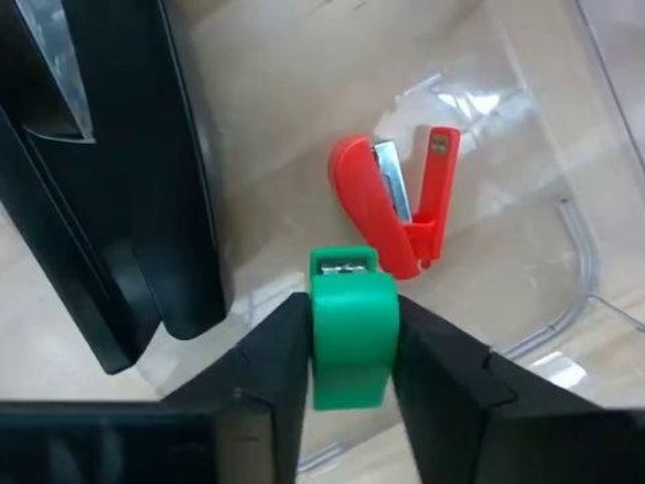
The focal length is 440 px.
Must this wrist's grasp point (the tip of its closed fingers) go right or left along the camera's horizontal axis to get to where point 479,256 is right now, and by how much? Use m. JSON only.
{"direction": "right", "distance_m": 0.042}

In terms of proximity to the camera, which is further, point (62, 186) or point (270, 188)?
point (270, 188)

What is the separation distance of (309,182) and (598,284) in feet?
0.323

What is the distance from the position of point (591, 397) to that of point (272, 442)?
140mm

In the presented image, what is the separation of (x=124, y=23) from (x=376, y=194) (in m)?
0.067

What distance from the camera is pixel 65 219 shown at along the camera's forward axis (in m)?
0.093

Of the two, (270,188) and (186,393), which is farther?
(270,188)

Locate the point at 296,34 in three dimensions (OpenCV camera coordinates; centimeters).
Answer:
(-0.7, -5.6, 11.7)

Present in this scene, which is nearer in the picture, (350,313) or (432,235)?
(350,313)

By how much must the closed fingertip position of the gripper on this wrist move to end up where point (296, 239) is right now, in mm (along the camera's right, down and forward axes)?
(-14, -21, 23)

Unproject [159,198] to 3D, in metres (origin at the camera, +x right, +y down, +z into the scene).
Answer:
(-0.036, -0.010, 0.095)

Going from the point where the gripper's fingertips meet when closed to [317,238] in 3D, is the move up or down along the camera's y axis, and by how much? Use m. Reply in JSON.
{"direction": "up", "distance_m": 0.021}

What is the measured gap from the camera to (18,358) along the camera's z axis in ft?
0.457

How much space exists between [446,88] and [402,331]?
0.072 m

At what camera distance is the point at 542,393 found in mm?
62

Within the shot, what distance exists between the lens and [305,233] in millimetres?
132

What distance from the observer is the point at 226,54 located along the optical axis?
0.385 feet

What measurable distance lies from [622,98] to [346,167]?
8.5cm

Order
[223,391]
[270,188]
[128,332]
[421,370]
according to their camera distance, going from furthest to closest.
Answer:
[270,188] → [128,332] → [421,370] → [223,391]

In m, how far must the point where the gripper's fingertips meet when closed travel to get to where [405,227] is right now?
0.029

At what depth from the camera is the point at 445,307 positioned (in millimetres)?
141

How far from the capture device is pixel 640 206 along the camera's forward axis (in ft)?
0.444

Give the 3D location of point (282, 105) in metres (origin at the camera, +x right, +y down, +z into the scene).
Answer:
(-0.011, -0.038, 0.122)

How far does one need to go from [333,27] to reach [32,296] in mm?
122

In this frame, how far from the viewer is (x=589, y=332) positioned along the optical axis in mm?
146

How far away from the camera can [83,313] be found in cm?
9.8

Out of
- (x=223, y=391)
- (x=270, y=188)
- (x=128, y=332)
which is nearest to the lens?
(x=223, y=391)
